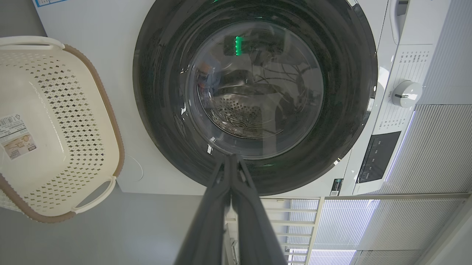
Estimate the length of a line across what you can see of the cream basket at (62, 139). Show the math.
True size: about 29.3 cm
Opposite edges: (62, 43), (62, 220)
Apparent size = 220 - 43 = 177 px
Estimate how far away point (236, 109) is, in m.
0.414
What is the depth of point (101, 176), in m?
0.380
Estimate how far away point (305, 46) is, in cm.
32.4
